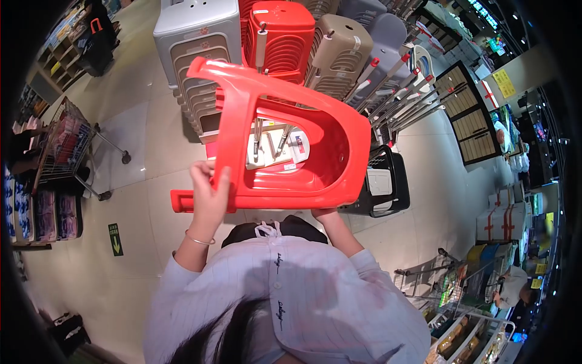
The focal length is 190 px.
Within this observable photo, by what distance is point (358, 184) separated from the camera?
46.4cm

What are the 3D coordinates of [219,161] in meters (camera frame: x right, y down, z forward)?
(-0.131, -0.043, 0.319)

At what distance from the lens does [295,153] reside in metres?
1.48

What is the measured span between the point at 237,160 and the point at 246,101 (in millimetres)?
114

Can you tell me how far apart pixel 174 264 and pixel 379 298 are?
34.9 centimetres

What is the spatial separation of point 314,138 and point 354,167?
0.28m

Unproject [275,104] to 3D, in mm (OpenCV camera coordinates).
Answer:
(-56, -275, 600)

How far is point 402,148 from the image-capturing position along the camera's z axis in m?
1.80

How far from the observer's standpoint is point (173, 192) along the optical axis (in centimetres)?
31.8

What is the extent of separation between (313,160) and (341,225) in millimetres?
287

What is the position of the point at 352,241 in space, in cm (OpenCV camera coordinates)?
(16.0, 15.1, 46.7)

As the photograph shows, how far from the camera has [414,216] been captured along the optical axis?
170.9 centimetres

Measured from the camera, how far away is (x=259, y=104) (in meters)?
0.61

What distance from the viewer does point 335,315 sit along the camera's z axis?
0.18 meters

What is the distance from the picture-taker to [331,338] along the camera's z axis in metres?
0.15

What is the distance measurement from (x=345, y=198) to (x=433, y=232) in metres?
2.12

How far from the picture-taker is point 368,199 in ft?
2.86
